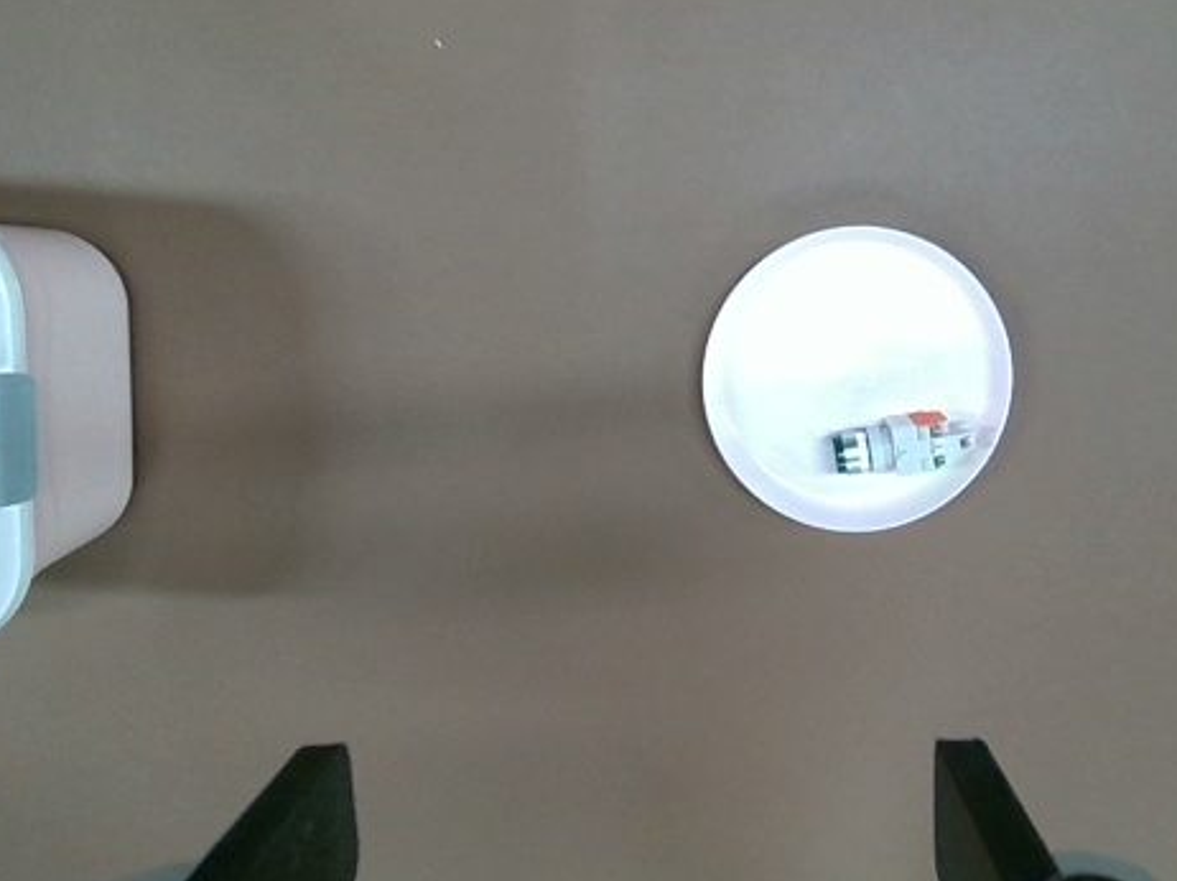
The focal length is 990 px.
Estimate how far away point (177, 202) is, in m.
0.603
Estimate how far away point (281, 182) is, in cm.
59.9
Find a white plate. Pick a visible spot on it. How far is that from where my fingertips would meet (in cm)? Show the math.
Where the fingertips would meet: at (644, 757), depth ≈ 16.4 cm
White plate: at (859, 324), depth ≈ 59.3 cm
Ahead = object depth − fingertip depth = 59.3 − 16.4 = 42.9 cm
Right of the fingertips ≈ 10.1 cm
Down from the fingertips ≈ -10.4 cm
Straight-line distance = √(ahead² + right² + down²) = √(42.9² + 10.1² + (-10.4)²) = 45.3 cm
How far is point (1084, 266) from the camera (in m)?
0.589
